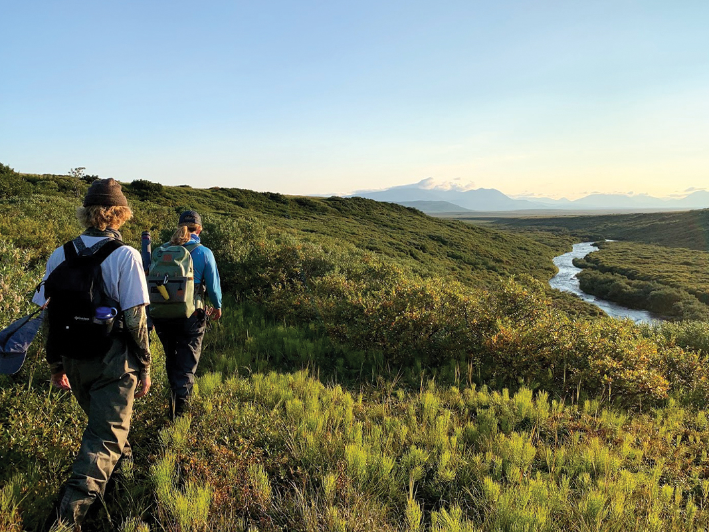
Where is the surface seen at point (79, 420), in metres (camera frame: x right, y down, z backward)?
(-2.82, 1.58, -3.89)

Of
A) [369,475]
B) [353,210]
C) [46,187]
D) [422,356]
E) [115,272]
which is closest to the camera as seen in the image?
[115,272]

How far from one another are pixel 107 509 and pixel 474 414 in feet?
14.9

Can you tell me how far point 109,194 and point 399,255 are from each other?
30133mm

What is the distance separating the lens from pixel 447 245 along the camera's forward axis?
4379 centimetres

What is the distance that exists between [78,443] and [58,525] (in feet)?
3.08

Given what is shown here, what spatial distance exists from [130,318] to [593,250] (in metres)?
78.9

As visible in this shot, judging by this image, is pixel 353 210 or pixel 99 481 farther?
pixel 353 210

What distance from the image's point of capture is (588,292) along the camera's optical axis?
35123 mm

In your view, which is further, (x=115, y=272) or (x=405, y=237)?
(x=405, y=237)

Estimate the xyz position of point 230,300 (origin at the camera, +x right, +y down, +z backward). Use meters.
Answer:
(-3.53, 1.00, -10.75)

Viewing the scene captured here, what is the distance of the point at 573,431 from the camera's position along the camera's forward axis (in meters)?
5.02

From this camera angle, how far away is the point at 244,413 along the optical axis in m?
4.33

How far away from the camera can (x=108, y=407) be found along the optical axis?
3.04m

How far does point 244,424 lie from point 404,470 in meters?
1.79

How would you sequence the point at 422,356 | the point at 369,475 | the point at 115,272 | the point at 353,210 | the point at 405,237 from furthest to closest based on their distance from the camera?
1. the point at 353,210
2. the point at 405,237
3. the point at 422,356
4. the point at 369,475
5. the point at 115,272

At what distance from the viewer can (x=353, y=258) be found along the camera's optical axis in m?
16.9

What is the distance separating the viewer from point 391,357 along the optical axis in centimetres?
761

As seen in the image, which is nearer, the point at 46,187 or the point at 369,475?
the point at 369,475

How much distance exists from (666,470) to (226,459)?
501cm

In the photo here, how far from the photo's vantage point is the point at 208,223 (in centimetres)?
1480

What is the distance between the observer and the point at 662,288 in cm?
3124

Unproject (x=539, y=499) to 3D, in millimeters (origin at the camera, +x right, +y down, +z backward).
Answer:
(1655, 2079, -3319)
